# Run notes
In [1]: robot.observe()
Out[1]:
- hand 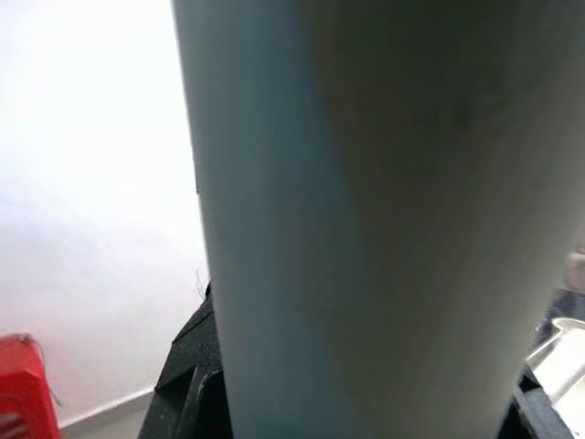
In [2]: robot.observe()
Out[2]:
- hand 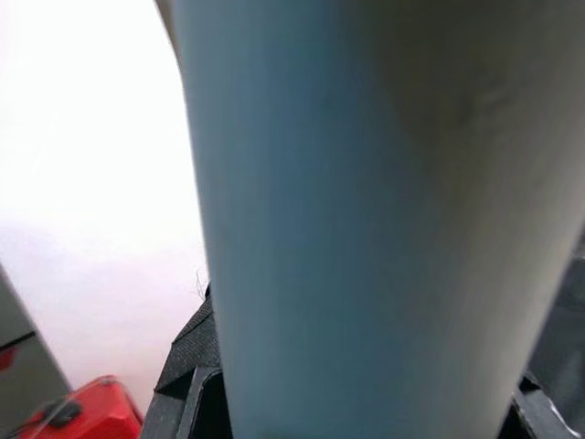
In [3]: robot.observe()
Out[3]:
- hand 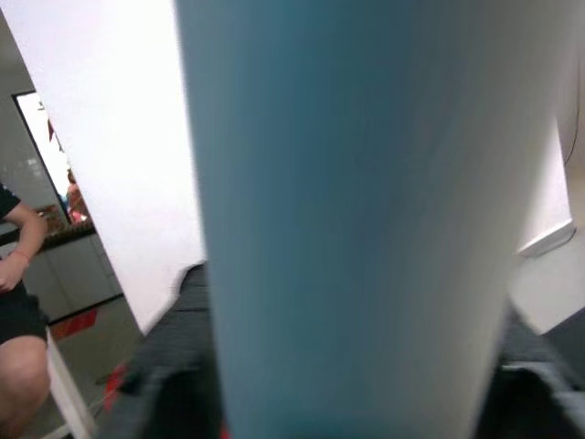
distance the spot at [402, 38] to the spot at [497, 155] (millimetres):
20
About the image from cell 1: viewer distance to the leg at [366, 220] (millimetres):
50
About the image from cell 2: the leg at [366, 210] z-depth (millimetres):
48
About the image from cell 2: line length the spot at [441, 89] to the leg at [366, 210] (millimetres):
17
